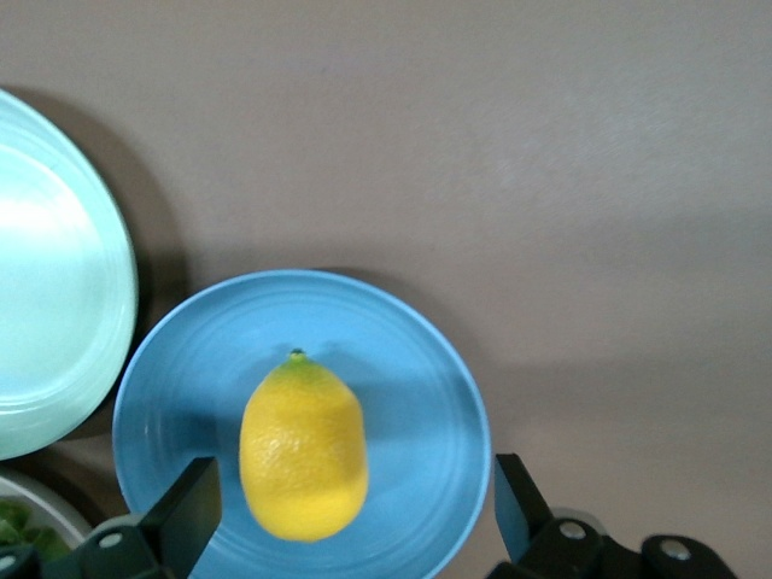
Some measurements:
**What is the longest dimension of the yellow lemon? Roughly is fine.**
Approximately 8 centimeters

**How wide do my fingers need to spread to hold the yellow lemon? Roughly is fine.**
Approximately 6 centimeters

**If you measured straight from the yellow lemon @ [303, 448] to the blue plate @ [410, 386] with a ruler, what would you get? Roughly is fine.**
Approximately 7 centimeters

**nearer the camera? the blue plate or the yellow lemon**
The yellow lemon

